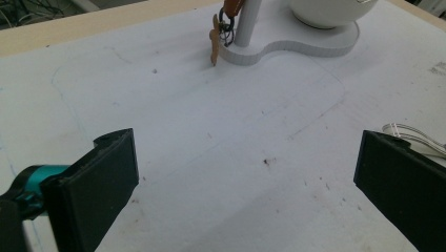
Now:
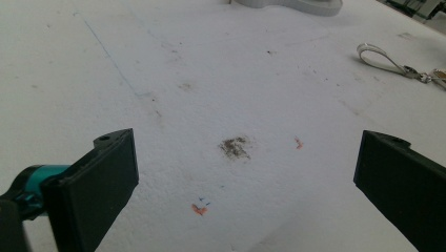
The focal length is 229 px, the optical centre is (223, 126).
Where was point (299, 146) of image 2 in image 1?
out of view
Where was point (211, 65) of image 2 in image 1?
[184, 212]
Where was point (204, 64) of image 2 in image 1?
[174, 212]
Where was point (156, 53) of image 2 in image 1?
hidden
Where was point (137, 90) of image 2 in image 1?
out of view
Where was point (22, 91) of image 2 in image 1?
out of view
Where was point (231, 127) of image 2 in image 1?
out of view
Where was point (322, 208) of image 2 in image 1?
out of view
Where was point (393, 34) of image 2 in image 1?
[423, 68]
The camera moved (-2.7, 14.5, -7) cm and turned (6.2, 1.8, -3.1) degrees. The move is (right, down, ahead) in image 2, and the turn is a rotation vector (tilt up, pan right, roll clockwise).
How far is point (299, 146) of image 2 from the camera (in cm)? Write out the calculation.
Match in image 1: out of view, so can't triangulate
Estimated depth ~ 18.8 cm
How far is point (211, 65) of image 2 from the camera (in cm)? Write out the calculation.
Match in image 1: (184, 212)
Lens distortion: small
With the camera's turn undone = (184, 212) rotated by (-6.2, -1.8, 3.1) degrees = (169, 240)
Parallax in y = 240 - 65 = 175 px
Pixels from centre = 240 - 126 = 114 px
Depth = (focal length * move down - pixels from centre * move ahead) / parallax = (229 * 14.5 - 114 * (-7)) / 175 = (3320.5 - (-798)) / 175 = 4118.5 / 175 = 23.5 cm
